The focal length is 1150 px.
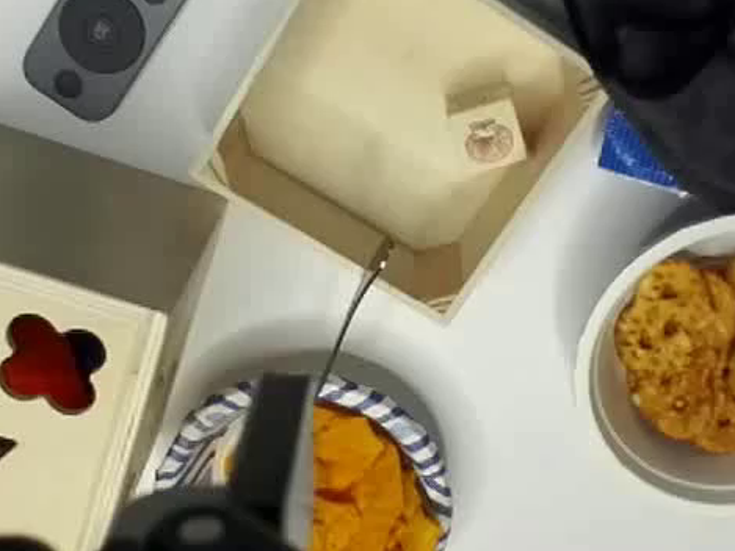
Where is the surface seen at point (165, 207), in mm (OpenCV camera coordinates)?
(-91, -31, 522)

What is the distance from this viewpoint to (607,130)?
0.517 metres

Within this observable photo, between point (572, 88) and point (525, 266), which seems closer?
point (572, 88)

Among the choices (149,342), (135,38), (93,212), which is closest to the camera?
(149,342)

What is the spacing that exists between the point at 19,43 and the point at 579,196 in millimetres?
270

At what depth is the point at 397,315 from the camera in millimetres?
575

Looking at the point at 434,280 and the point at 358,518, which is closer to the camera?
the point at 434,280

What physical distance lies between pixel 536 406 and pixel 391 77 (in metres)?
0.187

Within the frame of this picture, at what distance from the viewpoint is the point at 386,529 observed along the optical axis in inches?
22.98

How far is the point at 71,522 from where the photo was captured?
470 mm

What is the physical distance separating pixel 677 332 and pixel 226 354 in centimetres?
22.4

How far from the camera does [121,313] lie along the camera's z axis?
1.400 ft

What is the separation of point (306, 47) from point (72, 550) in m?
0.241

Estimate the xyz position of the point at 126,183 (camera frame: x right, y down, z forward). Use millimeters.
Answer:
(-110, -42, 530)

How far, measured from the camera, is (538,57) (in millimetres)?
520

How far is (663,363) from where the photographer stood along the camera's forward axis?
541 mm

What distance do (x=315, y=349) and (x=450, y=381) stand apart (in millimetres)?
71

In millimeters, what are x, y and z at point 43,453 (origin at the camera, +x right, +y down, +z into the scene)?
(-129, 71, 461)

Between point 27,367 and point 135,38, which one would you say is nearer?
point 27,367

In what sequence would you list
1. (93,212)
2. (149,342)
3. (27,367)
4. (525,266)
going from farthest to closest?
(525,266) > (93,212) > (27,367) > (149,342)

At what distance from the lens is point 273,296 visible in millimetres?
575

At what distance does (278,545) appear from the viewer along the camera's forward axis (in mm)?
113

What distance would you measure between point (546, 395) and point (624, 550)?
105 millimetres
